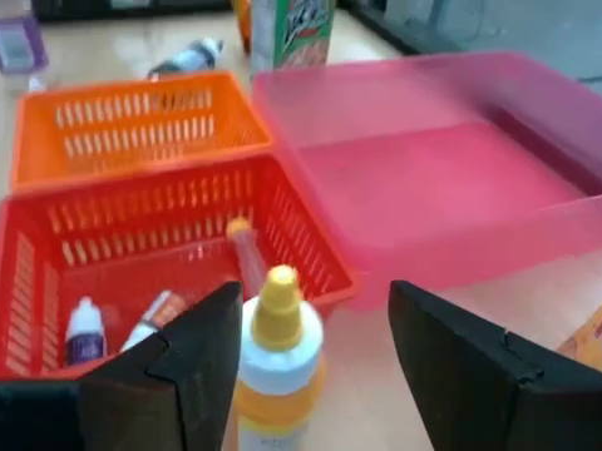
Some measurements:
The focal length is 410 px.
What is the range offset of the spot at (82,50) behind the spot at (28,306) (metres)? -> 0.278 m
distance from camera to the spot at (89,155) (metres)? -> 0.310 m
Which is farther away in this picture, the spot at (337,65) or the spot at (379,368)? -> The spot at (337,65)
